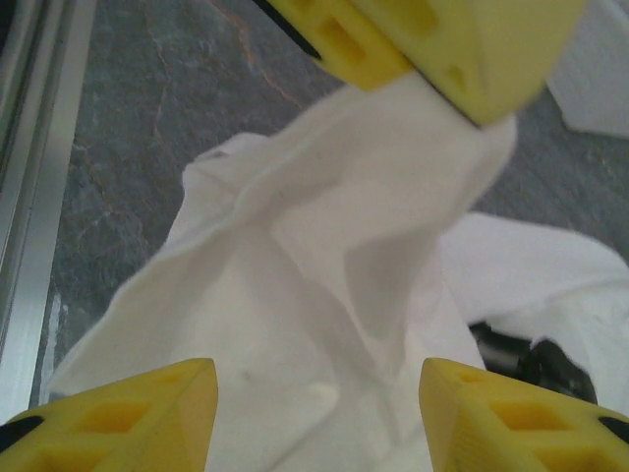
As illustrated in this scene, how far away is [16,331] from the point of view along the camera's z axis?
7.20 inches

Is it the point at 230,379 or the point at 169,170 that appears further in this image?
the point at 169,170

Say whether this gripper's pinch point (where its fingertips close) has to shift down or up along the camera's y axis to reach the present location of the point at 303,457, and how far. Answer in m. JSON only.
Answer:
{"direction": "down", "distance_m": 0.061}

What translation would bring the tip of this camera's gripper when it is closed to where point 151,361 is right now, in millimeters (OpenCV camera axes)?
(-78, 25, 85)

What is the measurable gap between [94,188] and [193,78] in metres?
0.12

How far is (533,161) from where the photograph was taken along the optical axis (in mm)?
365

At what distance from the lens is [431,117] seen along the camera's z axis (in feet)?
0.24

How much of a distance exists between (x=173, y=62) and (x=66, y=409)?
29.7cm

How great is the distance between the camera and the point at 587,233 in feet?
1.09

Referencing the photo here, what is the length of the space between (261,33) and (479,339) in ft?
1.03

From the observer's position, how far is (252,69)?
32.4cm

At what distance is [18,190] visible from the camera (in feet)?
0.72

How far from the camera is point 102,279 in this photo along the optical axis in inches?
8.11

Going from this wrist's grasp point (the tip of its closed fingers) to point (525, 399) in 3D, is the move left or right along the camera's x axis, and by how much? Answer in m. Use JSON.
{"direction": "right", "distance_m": 0.038}

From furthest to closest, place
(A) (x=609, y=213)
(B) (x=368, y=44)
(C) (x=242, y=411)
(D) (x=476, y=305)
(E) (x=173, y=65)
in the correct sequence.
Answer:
1. (A) (x=609, y=213)
2. (E) (x=173, y=65)
3. (D) (x=476, y=305)
4. (C) (x=242, y=411)
5. (B) (x=368, y=44)

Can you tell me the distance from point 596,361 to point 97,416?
25.7 cm

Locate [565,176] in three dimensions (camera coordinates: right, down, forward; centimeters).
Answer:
(23.8, -5.4, 36.7)

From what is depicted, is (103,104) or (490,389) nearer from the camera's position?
(490,389)

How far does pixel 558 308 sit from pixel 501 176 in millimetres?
141

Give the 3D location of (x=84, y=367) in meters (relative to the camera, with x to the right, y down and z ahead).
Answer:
(-0.108, 0.062, 0.176)

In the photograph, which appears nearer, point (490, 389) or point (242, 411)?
point (490, 389)

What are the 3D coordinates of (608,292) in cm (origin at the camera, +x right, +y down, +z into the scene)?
(20.4, 4.2, 26.7)

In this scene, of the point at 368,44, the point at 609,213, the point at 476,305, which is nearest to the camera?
the point at 368,44

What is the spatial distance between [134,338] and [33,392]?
48mm

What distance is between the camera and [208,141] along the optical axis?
10.75 inches

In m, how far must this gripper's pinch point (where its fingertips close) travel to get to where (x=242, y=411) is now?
0.10

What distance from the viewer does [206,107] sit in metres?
0.29
